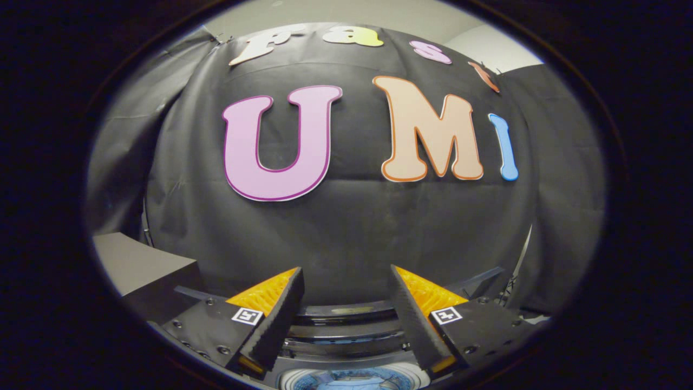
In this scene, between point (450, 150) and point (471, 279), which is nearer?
point (450, 150)

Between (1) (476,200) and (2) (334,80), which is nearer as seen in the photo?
(2) (334,80)

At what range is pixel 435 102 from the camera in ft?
1.178

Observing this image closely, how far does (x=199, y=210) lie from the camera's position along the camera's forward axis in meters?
0.339

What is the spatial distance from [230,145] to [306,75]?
27.7 centimetres

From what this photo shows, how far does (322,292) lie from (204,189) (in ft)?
1.392

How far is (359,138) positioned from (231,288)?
55.7cm

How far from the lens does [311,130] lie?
0.342m

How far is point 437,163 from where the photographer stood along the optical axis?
0.365 metres

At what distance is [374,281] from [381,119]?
43.1cm

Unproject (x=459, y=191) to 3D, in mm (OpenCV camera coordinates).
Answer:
(278, -31, 388)

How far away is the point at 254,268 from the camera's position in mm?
361

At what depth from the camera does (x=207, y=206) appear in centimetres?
34.2

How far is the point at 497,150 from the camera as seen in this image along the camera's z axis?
0.399m

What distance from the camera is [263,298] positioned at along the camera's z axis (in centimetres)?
8.3

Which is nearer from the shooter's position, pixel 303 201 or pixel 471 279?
pixel 303 201

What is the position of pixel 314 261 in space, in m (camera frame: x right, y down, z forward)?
(-0.081, 0.152, 0.372)

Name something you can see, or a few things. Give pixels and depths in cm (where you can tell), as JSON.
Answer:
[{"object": "thin pale pole", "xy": [523, 249]}, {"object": "black cloth wall", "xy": [352, 233], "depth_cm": 37.3}, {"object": "washing machine", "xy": [347, 330]}]
